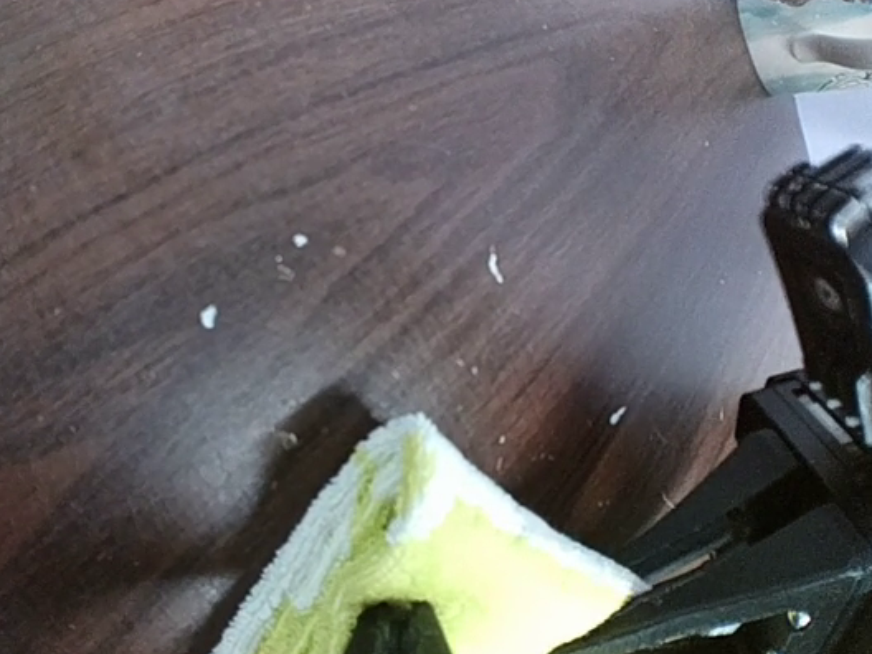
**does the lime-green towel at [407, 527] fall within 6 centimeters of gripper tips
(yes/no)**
Yes.

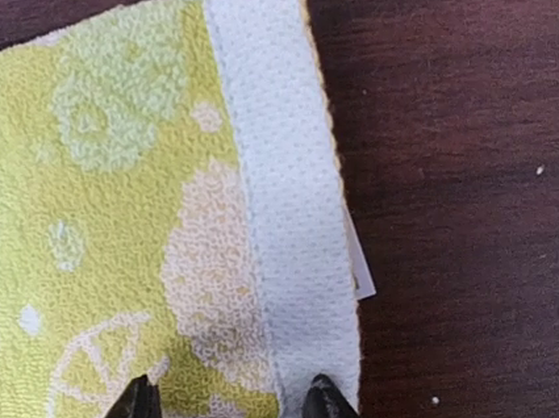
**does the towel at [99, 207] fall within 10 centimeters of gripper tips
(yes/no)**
Yes.

